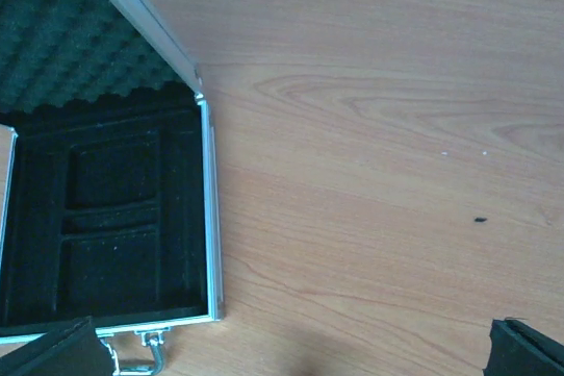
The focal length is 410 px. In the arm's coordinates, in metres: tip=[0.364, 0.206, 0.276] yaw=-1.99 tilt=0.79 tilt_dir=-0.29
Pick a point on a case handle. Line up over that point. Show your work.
Case handle: at (152, 339)
Going straight down, the gripper lands at: (336, 337)
Offset right in the image ~ -0.151 m
Offset up in the image ~ -0.003 m
Image right, in the arm's axes = (cos(yaw), sin(yaw)) = (cos(-1.99), sin(-1.99)) = (-0.407, -0.913)
Image up, in the arm's axes = (-sin(yaw), cos(yaw)) = (0.913, -0.407)
Move = offset right * image right + offset up * image up = -0.151 * (-0.407, -0.913) + (-0.003) * (0.913, -0.407) = (0.059, 0.139) m
Target = tip + move = (0.364, 0.206) + (0.059, 0.139) = (0.423, 0.345) m
Distance to move = sqrt(0.059**2 + 0.139**2) = 0.151 m
Lined up before the move (within 0.02 m)? 0.151 >= 0.02, so no
